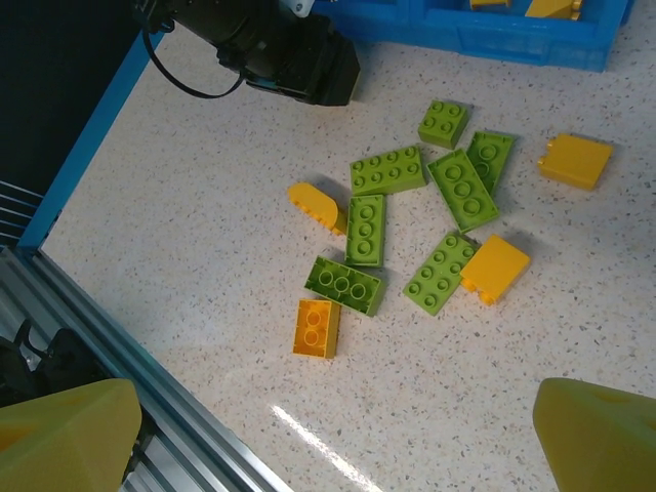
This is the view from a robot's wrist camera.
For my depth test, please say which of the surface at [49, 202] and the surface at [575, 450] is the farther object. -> surface at [49, 202]
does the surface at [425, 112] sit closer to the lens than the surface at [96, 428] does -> no
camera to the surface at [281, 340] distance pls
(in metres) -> 0.373
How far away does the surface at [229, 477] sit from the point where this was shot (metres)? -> 0.361
